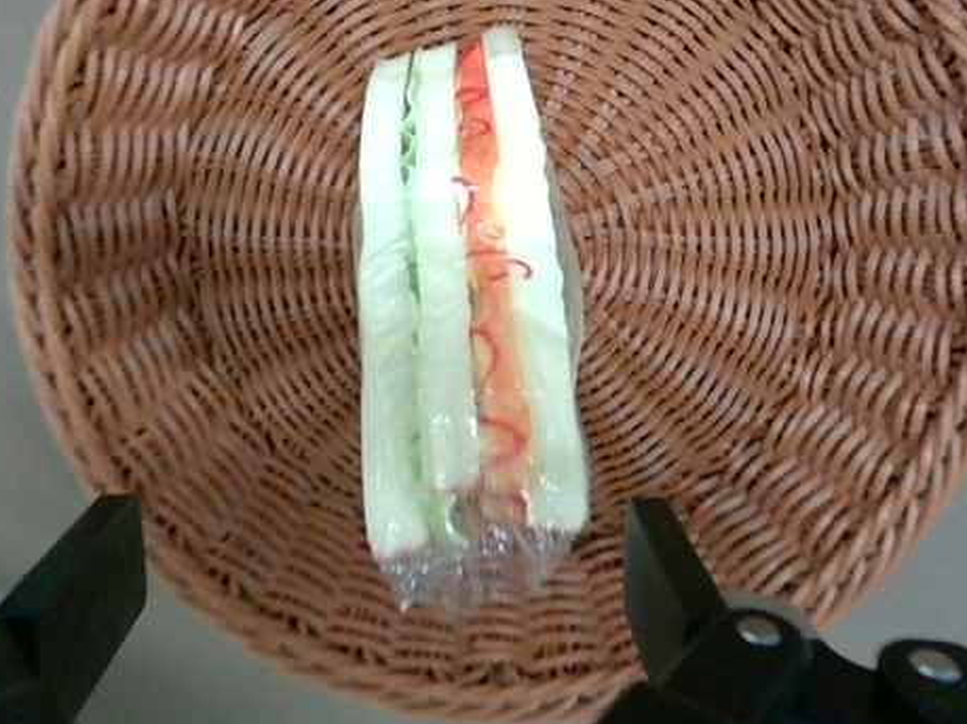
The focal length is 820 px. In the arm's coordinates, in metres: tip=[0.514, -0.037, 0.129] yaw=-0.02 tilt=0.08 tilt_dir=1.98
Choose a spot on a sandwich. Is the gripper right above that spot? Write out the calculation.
Sandwich: pixel (467, 345)
Spot straight below the gripper: (393, 498)
Gap right in the image ≈ 0.015 m
Gap up in the image ≈ 0.029 m
Image right, in the arm's axes = (cos(yaw), sin(yaw)) = (cos(-0.02), sin(-0.02)) = (1.000, -0.020)
Image up, in the arm's axes = (-sin(yaw), cos(yaw)) = (0.020, 1.000)
Move = gap right × image right + gap up × image up = 0.015 × (1.000, -0.020) + 0.029 × (0.020, 1.000) = (0.016, 0.029) m
Target = tip + move = (0.514, -0.037) + (0.016, 0.029) = (0.530, -0.008) m
Distance to move = √(0.016² + 0.029²) = 0.033 m
Lined up (within 0.02 m)? 0.033 ≥ 0.02, so no
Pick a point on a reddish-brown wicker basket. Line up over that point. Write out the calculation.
Reddish-brown wicker basket: pixel (195, 49)
Spot straight below the gripper: (393, 498)
Gap right in the image ≈ -0.071 m
Gap up in the image ≈ 0.107 m
Image right, in the arm's axes = (cos(yaw), sin(yaw)) = (cos(-0.02), sin(-0.02)) = (1.000, -0.020)
Image up, in the arm's axes = (-sin(yaw), cos(yaw)) = (0.020, 1.000)
Move = gap right × image right + gap up × image up = -0.071 × (1.000, -0.020) + 0.107 × (0.020, 1.000) = (-0.069, 0.108) m
Target = tip + move = (0.514, -0.037) + (-0.069, 0.108) = (0.445, 0.071) m
Distance to move = √((-0.069)² + 0.108²) = 0.128 m
Lined up before the move (within 0.02 m)? 0.128 ≥ 0.02, so no
